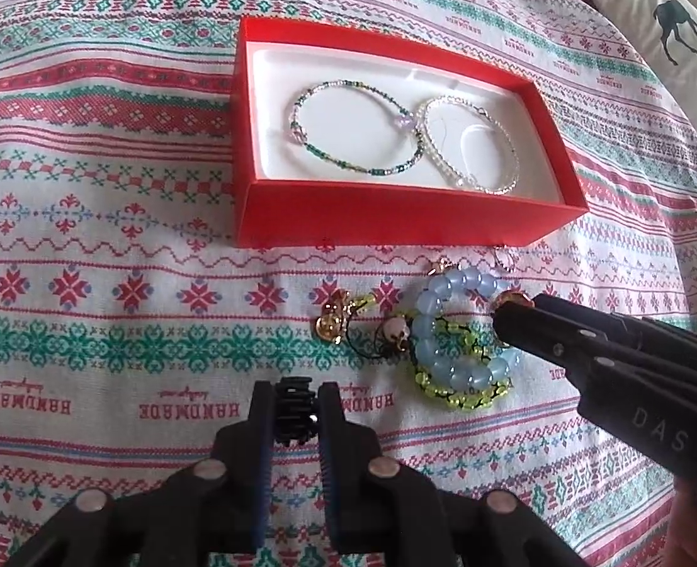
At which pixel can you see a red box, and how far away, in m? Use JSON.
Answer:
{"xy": [398, 212], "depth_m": 0.158}

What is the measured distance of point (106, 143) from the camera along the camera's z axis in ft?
0.51

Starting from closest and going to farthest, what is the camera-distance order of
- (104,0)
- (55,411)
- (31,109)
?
(55,411) < (31,109) < (104,0)

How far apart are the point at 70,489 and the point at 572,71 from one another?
543mm

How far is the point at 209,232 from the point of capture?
0.550 feet

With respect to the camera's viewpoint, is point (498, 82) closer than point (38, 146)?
No

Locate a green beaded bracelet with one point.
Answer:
[347, 128]

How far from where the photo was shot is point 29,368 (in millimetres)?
112

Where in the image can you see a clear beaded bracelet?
(468,143)

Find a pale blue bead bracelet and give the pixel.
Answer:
(443, 335)

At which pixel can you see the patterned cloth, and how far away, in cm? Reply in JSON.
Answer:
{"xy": [58, 278], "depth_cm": 12.5}

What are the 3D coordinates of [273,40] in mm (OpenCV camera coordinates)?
(-31, -116, 156)

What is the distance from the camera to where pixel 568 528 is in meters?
0.17

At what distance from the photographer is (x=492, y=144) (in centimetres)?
19.9

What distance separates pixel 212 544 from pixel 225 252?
0.13m

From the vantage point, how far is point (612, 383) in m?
0.09

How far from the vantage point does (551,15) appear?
339 mm

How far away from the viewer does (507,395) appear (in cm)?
18.8

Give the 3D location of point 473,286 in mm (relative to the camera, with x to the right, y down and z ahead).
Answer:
(67, 1, 200)

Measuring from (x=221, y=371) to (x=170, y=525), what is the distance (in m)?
0.09

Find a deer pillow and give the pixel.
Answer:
(682,28)

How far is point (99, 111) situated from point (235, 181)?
0.280 feet

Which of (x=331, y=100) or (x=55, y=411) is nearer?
(x=55, y=411)
